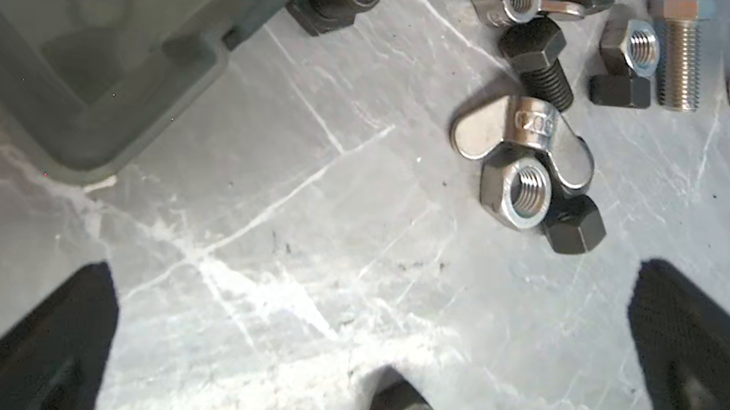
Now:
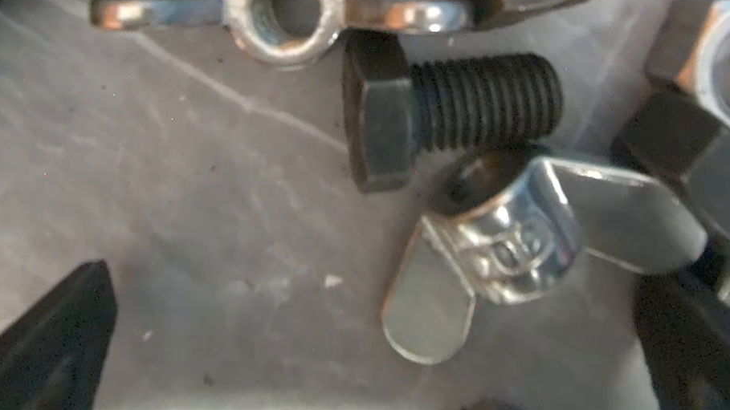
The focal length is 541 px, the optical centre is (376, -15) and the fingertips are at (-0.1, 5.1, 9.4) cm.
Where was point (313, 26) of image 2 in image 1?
[526, 8]
